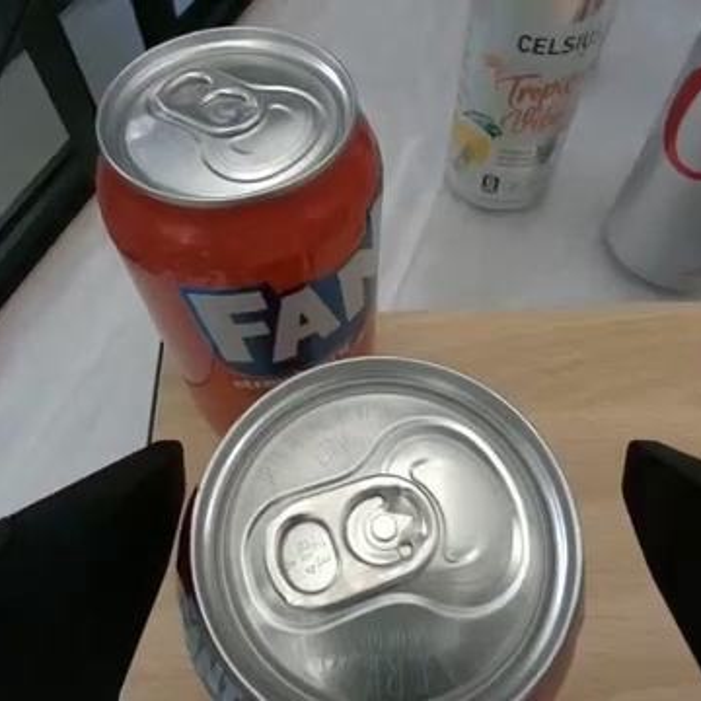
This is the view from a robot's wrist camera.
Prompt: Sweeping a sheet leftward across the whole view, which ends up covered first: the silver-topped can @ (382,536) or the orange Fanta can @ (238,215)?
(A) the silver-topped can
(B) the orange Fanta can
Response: (A)

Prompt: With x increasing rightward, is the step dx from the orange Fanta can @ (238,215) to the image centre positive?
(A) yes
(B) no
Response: (A)

